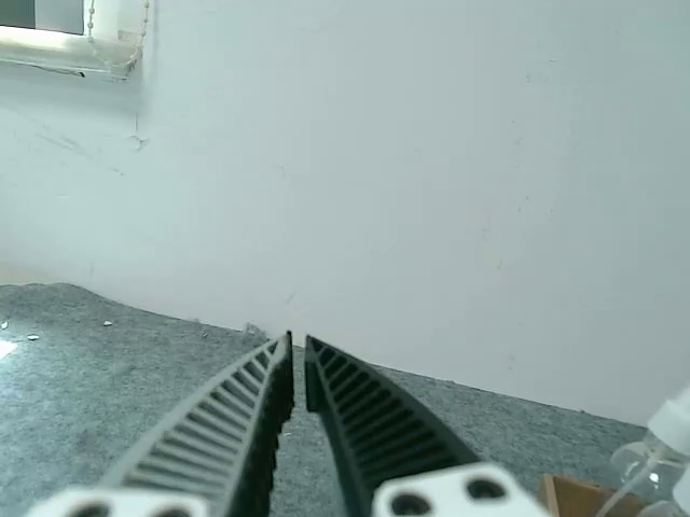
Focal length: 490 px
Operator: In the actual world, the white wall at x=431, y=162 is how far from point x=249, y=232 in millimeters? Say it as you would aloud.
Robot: one hundred ninety-five millimetres
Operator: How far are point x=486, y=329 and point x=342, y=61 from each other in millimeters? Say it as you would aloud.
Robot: two hundred eighty-three millimetres
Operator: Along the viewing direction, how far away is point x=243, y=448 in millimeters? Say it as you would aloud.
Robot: eighty-three millimetres
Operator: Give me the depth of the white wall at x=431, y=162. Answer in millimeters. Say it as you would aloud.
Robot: four hundred forty-two millimetres
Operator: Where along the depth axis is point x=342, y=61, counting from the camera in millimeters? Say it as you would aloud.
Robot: four hundred thirty-six millimetres
